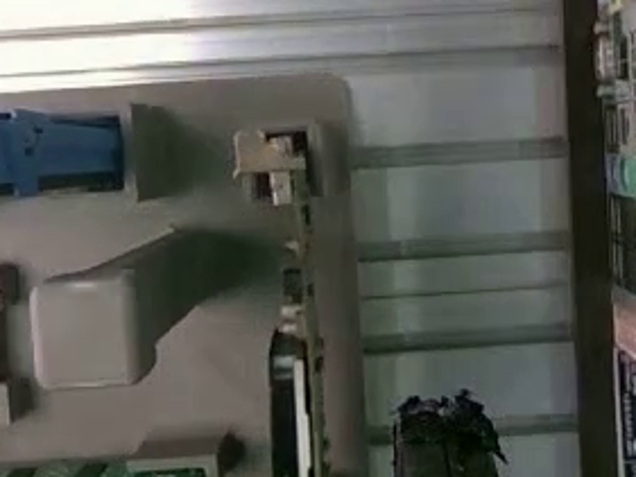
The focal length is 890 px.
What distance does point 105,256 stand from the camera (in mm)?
381

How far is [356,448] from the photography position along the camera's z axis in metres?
0.385

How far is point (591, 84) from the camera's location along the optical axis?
1.146 ft

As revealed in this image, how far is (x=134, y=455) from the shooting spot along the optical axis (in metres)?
0.371

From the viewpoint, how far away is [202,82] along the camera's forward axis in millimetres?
372

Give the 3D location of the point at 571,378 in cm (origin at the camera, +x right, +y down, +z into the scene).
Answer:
(10.9, 6.0, 38.0)

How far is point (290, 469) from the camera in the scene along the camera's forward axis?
1.018 ft

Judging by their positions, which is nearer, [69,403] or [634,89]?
[634,89]

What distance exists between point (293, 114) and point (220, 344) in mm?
101

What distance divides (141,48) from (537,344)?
0.689ft

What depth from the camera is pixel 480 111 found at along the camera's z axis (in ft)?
1.216

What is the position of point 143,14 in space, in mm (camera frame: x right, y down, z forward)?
(-73, -94, 377)

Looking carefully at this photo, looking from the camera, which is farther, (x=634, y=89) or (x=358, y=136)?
(x=358, y=136)

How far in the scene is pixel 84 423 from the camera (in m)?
0.389

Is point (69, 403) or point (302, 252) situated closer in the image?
point (302, 252)

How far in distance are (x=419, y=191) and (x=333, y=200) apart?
1.45 inches

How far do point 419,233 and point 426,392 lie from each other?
0.223 feet

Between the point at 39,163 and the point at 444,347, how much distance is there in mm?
192

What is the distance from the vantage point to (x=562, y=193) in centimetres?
37.2

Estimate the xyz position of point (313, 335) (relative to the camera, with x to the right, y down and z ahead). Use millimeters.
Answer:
(-1, 33, 312)

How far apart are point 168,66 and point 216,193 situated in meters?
0.057
